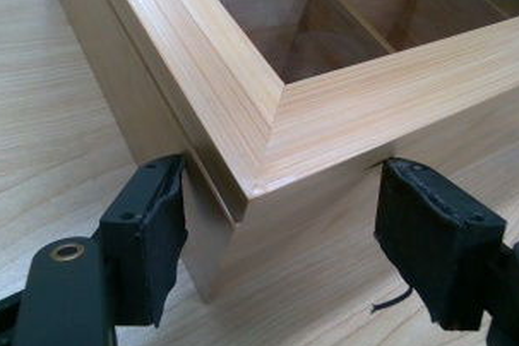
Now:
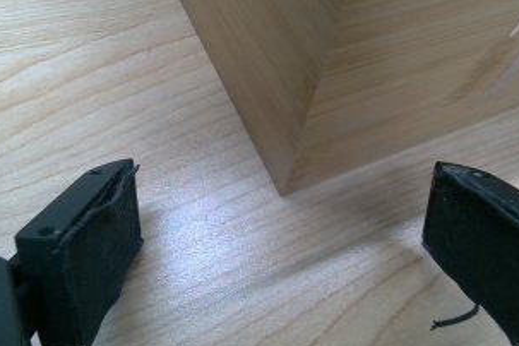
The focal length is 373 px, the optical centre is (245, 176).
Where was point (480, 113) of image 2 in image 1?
[348, 227]
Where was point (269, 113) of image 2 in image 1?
[192, 254]
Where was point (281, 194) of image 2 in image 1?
[205, 302]
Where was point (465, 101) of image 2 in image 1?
[332, 229]
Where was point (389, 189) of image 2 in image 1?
[285, 290]
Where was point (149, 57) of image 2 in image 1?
[95, 185]
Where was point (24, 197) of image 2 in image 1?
out of view
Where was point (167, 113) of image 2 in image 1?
hidden
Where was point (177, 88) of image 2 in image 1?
hidden
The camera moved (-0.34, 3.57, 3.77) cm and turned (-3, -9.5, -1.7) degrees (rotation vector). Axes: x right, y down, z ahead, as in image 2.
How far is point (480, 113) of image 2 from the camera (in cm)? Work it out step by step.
Match in image 1: (348, 227)
Lens distortion: small
Corrected for the turn = (348, 227) rotated by (3, 9.5, 1.7) degrees = (416, 214)
Shift in y = 214 - 113 = 101 px
Pixels from centre = 214 - 176 = 38 px
Depth = (focal length * move down - pixels from centre * move ahead) / shift = (373 * 3.57 - 38 * 3.77) / 101 = (1331.61 - 143.26) / 101 = 1188.35 / 101 = 11.8 cm
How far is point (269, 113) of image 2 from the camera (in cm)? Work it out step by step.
Match in image 1: (192, 254)
Lens distortion: small
Corrected for the turn = (192, 254) rotated by (3, 9.5, 1.7) degrees = (252, 232)
Shift in y = 232 - 113 = 119 px
Pixels from centre = 232 - 176 = 56 px
Depth = (focal length * move down - pixels from centre * move ahead) / shift = (373 * 3.57 - 56 * 3.77) / 119 = (1331.61 - 211.12) / 119 = 1120.49 / 119 = 9.4 cm
